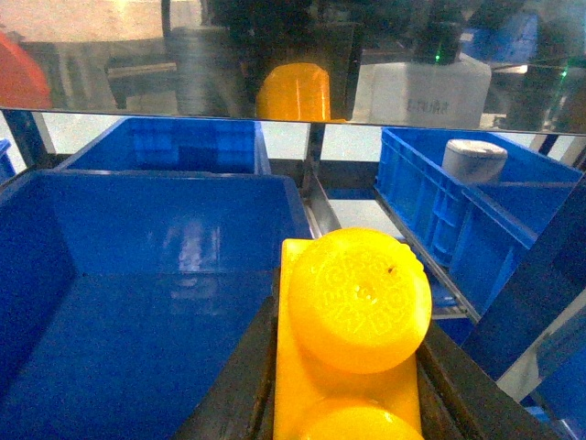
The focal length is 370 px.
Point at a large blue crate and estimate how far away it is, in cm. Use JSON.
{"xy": [181, 144], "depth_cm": 93.3}
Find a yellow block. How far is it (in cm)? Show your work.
Position in the image: (354, 302)
Endpoints: (278, 332), (422, 338)
Apparent size = √((422 − 278)² + (338 − 332)²) = 144 px
Physical size ≈ 2.9 cm
Distance from the camera = focal length × physical size ÷ apparent size = 370 × 2.9 ÷ 144 = 7.5 cm
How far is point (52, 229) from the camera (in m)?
0.510
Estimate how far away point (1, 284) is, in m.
0.404
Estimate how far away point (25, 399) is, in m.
0.398
